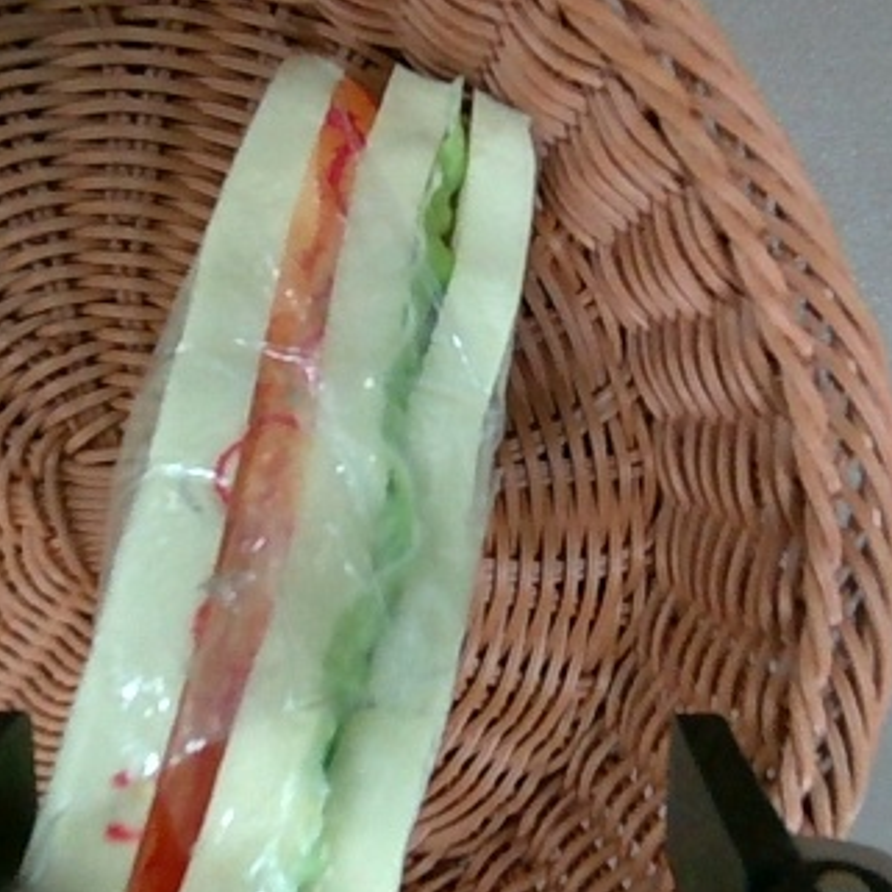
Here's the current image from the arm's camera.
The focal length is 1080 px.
- Wrist camera view: which way, up or down, to aim the gripper at the sandwich seen at column 295, row 621?
- up
- From the jaws, how far left or right is the sandwich seen at column 295, row 621?
- left by 0.7 centimeters
